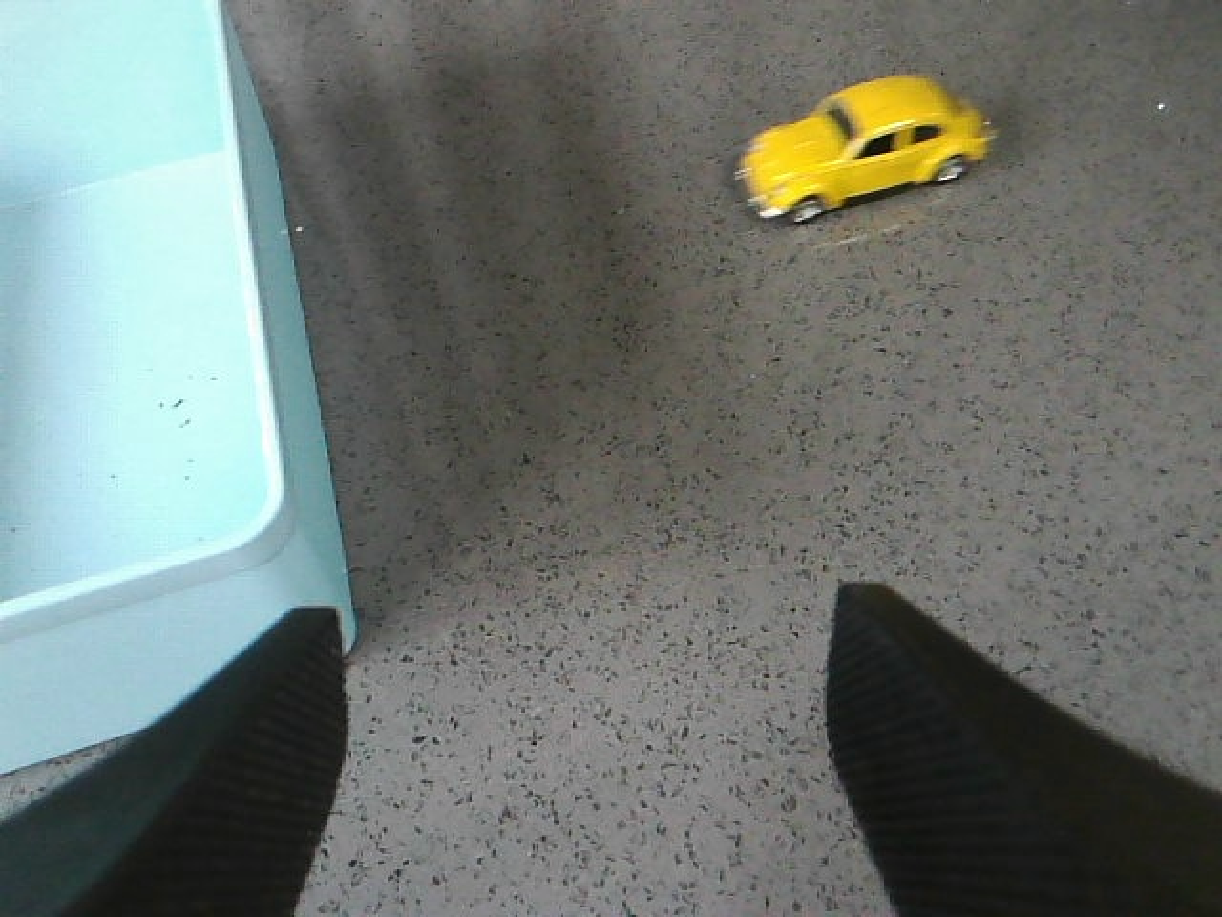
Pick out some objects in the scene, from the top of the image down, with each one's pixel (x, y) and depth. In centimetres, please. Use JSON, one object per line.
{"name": "yellow toy car", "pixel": [865, 138], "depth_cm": 40.4}
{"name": "light blue plastic bin", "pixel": [167, 495], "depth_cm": 36.6}

